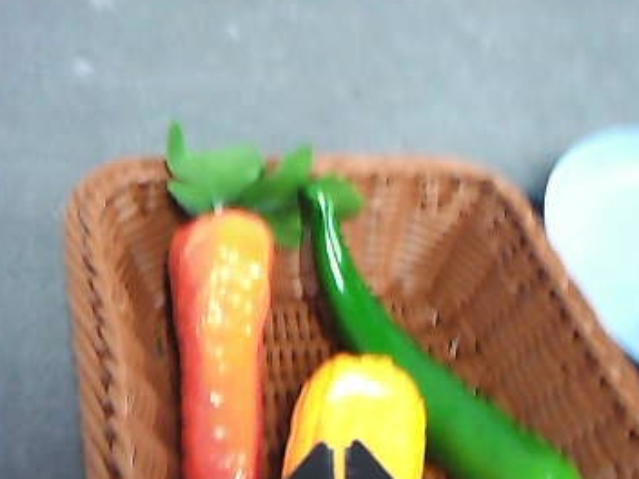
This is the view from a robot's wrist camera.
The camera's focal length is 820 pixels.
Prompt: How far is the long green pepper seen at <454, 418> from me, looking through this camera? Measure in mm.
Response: 305 mm

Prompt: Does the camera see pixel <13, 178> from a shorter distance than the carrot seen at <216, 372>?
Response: nope

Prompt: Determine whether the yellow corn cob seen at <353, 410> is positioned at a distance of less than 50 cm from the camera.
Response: yep

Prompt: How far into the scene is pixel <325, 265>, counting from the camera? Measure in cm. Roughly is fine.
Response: 34 cm

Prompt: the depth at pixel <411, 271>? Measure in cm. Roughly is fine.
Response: 39 cm

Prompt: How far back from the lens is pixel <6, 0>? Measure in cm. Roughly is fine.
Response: 50 cm

